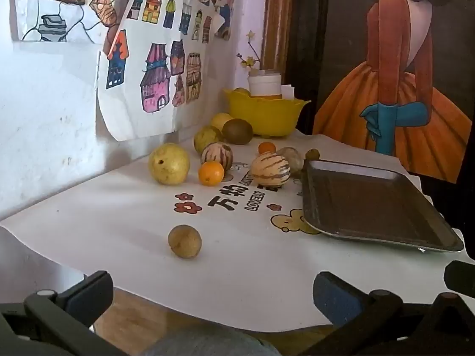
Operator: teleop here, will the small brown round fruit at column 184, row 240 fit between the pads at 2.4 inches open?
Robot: yes
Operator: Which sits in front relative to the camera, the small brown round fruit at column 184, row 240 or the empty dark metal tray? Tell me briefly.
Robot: The small brown round fruit sits closer.
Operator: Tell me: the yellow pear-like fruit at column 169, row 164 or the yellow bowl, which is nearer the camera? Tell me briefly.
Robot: Should be the yellow pear-like fruit.
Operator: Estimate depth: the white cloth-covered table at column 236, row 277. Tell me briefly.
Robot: Roughly 9 inches from the viewpoint.
